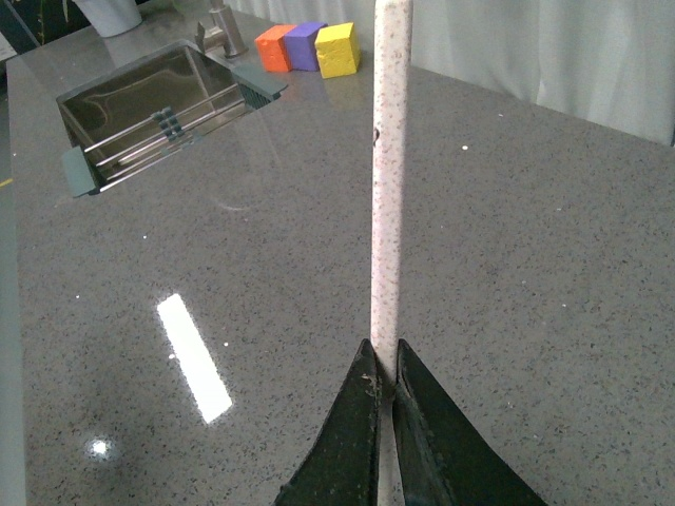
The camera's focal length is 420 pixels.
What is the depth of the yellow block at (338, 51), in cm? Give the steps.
Actual size ≈ 7.8 cm
Opposite edges: (333, 26), (343, 75)
Size in the image = √((343 - 333)² + (75 - 26)²) = 50 px
Depth = focal length · actual size / size in the image = 420 · 7.8 / 50 = 65.5 cm
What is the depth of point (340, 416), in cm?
7.3
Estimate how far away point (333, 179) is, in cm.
51.9
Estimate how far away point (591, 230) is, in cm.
37.0
